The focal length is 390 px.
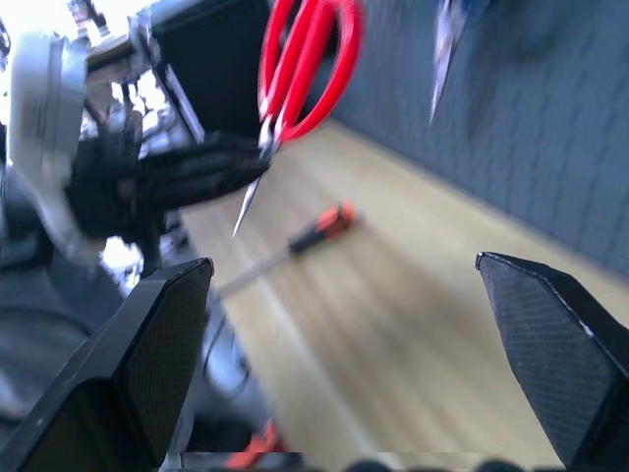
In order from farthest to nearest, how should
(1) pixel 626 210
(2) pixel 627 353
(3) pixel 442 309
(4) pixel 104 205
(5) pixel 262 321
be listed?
1. (5) pixel 262 321
2. (3) pixel 442 309
3. (1) pixel 626 210
4. (4) pixel 104 205
5. (2) pixel 627 353

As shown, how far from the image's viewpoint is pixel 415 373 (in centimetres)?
29.7

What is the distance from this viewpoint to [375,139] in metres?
0.55

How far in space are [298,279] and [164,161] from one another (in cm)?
22.0

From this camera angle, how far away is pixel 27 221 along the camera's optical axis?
197mm

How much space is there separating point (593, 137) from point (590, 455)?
0.881 ft

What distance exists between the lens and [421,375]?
0.966 feet

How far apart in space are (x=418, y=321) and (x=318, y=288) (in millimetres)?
104

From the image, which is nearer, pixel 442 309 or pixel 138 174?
pixel 138 174

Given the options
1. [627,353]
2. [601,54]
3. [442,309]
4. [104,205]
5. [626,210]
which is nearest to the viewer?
[627,353]

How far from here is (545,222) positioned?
1.128 ft

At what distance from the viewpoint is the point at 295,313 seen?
0.38 m

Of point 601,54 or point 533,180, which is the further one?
point 533,180

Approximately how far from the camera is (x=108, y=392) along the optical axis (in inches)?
2.38

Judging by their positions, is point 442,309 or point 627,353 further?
point 442,309

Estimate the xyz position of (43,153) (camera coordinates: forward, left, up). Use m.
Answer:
(0.161, 0.112, 0.035)

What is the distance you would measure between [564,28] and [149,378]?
0.30 metres

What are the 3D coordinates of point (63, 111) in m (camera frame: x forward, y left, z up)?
(0.153, 0.098, 0.050)

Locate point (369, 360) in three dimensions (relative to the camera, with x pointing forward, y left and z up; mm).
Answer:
(316, -48, -101)

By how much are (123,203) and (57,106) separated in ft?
0.20

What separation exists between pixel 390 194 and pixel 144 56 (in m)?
0.60

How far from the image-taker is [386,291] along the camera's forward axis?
0.36 m

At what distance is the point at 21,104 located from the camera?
0.15 m
